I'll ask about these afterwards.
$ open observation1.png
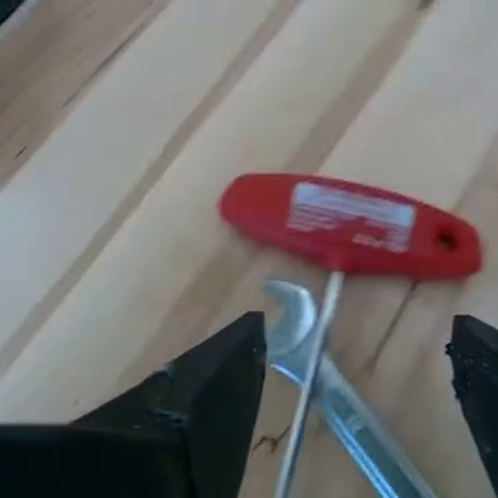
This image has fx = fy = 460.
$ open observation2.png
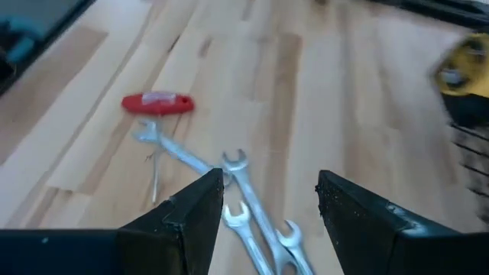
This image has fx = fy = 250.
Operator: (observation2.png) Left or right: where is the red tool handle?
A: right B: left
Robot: B
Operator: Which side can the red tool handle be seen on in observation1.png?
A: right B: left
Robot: A
